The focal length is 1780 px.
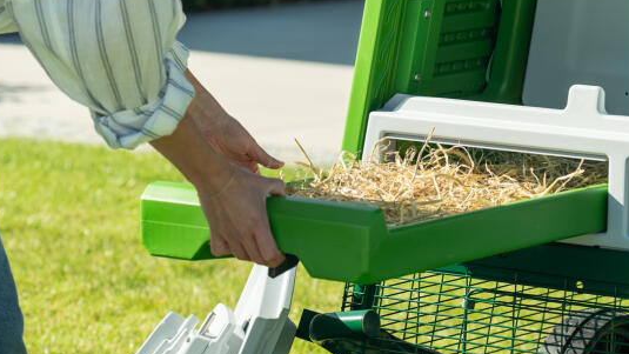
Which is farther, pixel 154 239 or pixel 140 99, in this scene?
pixel 154 239

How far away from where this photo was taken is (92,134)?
6.74 meters

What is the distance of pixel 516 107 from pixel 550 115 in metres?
0.06

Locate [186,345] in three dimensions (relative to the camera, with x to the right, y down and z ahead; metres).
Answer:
(-0.18, 0.24, 2.59)

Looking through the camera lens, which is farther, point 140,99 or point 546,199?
point 546,199

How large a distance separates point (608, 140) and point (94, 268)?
99.5 inches

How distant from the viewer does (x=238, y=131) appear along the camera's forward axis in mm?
2655

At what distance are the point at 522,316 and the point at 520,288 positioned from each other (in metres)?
0.78

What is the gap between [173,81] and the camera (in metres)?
2.18

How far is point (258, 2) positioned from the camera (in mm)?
10297

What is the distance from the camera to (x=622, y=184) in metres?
2.71

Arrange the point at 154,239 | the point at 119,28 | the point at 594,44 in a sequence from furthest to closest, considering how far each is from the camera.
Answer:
the point at 594,44
the point at 154,239
the point at 119,28

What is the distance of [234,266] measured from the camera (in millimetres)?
5003

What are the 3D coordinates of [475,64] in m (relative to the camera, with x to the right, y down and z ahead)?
(0.29, -0.21, 3.24)

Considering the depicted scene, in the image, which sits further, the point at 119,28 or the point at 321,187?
the point at 321,187

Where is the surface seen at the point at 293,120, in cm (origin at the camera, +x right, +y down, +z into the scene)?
(-8, -21, 677)

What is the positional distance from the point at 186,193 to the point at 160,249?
0.09 meters

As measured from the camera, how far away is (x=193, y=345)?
2591 mm

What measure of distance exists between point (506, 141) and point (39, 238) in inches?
108

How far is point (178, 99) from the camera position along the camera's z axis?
2.16 metres

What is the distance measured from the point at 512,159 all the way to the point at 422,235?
650mm

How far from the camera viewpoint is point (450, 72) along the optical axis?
3.16 meters

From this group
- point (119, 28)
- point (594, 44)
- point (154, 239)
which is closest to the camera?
point (119, 28)
